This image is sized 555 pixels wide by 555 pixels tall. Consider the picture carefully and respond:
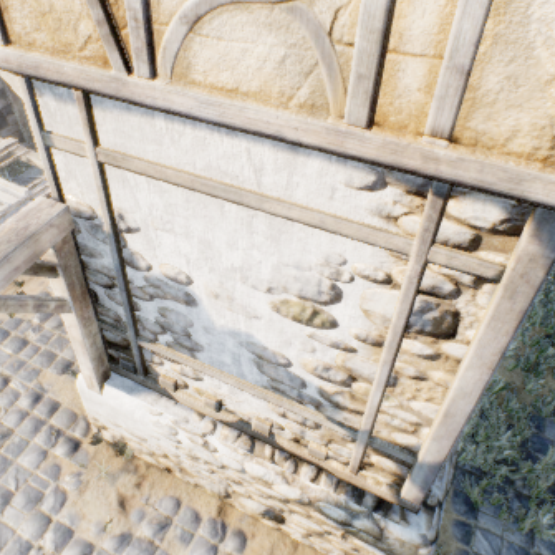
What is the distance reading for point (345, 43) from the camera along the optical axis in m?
1.94

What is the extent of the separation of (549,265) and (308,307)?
133 cm

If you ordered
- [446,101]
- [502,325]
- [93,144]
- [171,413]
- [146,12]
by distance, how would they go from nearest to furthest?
[446,101] < [146,12] < [502,325] < [93,144] < [171,413]

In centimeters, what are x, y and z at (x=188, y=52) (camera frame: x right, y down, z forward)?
(-39, -97, 222)

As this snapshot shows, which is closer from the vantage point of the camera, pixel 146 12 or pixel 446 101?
pixel 446 101

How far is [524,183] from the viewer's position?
6.47ft

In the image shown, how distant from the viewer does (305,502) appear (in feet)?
14.4

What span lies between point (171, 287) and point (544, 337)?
4.77 metres

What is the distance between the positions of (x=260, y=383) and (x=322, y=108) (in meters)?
2.43

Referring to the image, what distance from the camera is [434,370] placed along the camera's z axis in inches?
124

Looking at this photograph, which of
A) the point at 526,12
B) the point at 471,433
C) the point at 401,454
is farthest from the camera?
the point at 471,433

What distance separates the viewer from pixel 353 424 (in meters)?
3.87

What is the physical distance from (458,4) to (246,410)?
344 cm

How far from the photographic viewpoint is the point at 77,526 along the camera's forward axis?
16.0ft

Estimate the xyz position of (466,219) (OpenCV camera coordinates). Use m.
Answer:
(0.83, -0.26, 2.44)

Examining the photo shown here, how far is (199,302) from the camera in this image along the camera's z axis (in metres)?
3.70

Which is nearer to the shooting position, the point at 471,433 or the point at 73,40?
the point at 73,40

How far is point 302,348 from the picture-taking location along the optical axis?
355cm

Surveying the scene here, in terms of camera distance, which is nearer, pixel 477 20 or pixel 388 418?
pixel 477 20

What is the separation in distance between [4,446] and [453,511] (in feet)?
14.9

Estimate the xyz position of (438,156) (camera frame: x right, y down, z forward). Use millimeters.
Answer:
(591, -457, 2032)

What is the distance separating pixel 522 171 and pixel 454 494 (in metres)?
4.30

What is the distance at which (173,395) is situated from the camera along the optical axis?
185 inches
